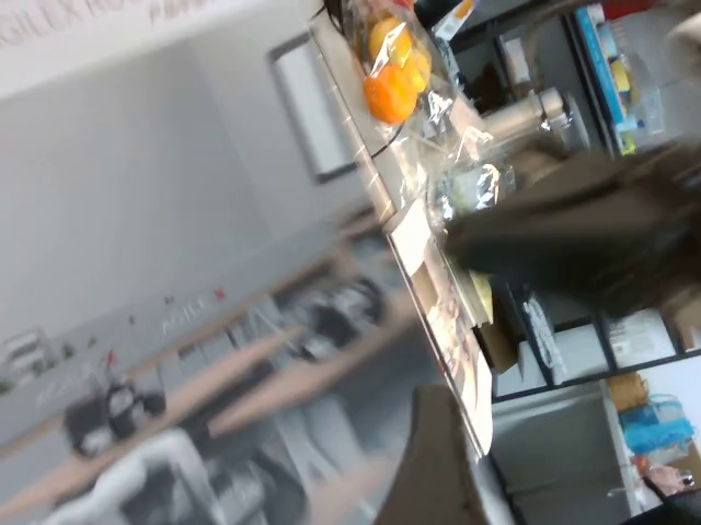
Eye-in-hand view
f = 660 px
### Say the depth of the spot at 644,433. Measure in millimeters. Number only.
2508

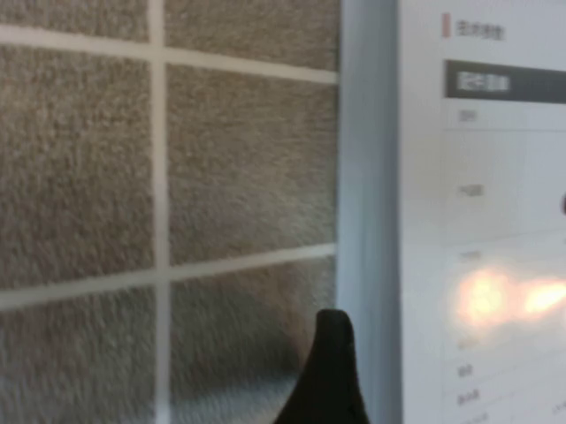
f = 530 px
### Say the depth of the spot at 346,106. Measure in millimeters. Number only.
130

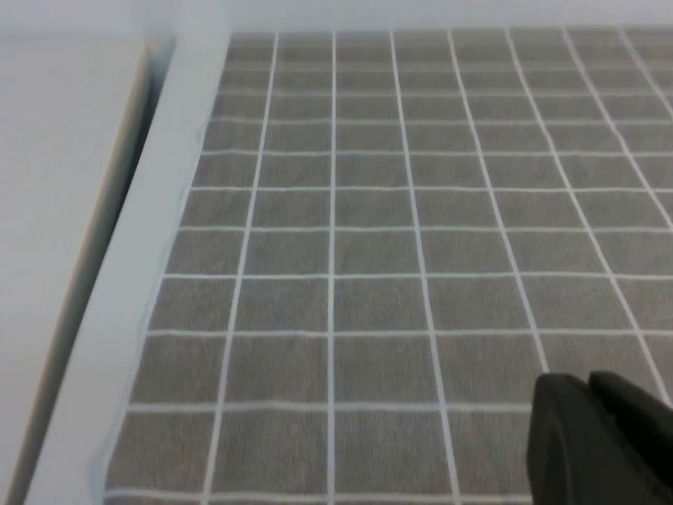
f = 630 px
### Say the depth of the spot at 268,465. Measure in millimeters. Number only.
266

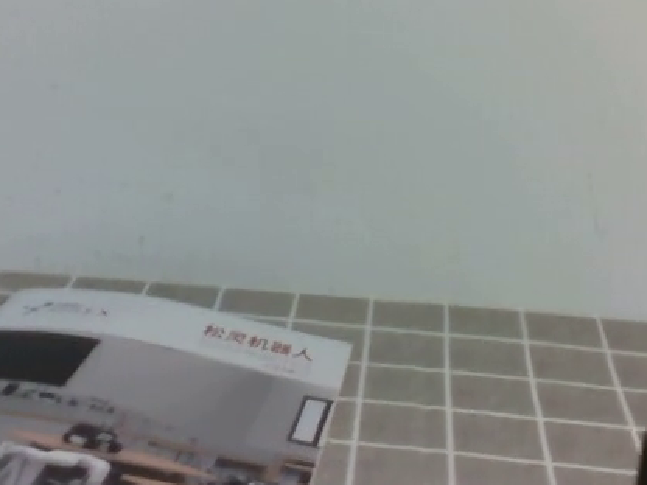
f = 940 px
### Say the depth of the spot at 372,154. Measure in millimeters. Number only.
556

